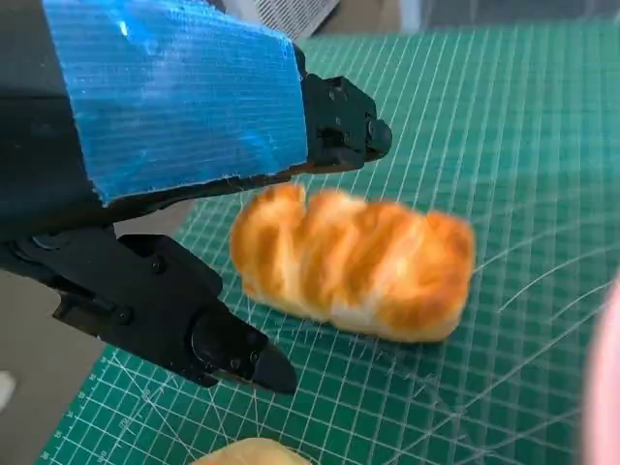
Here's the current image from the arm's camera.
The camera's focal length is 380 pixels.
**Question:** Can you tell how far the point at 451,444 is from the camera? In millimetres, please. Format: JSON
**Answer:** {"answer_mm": 143}

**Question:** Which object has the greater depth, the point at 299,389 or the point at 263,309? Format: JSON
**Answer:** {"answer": "point at 263,309"}

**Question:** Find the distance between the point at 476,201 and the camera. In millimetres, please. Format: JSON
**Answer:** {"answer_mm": 200}

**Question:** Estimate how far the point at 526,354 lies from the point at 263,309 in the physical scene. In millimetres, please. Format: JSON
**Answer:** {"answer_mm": 122}

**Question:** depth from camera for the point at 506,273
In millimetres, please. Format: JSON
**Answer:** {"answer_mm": 174}

